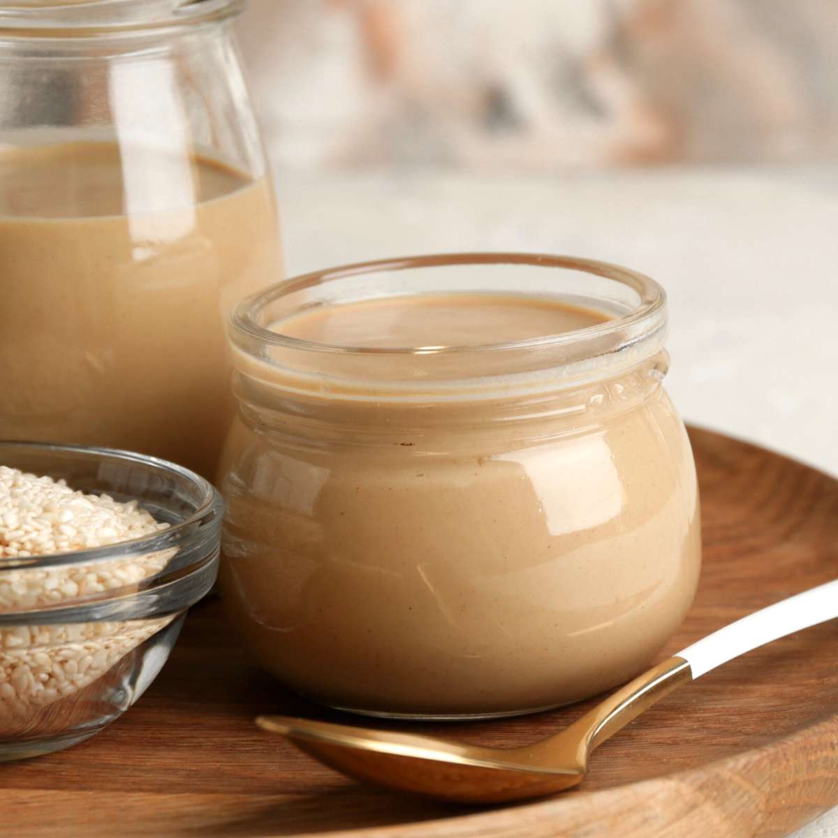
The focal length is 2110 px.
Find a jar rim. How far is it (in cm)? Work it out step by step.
Location: (443, 363)
Edge pixels: (232, 343), (665, 319)
Apparent size = √((665 - 232)² + (343 - 319)²) = 434 px
Real size ≈ 6.9 cm
Depth = focal length · real size / apparent size = 2110 · 6.9 / 434 = 33.5 cm
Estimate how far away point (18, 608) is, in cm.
31.5
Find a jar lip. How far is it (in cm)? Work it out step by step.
Location: (378, 265)
Edge pixels: (230, 315), (663, 292)
Apparent size = √((663 - 230)² + (315 - 292)²) = 434 px
Real size ≈ 7.4 cm
Depth = focal length · real size / apparent size = 2110 · 7.4 / 434 = 36.0 cm
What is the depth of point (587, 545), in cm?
32.9
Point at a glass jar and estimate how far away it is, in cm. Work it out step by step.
Location: (458, 495)
Edge pixels: (223, 525), (693, 465)
Apparent size = √((693 - 223)² + (525 - 465)²) = 474 px
Real size ≈ 7.4 cm
Depth = focal length · real size / apparent size = 2110 · 7.4 / 474 = 32.9 cm
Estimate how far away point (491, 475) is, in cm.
32.4
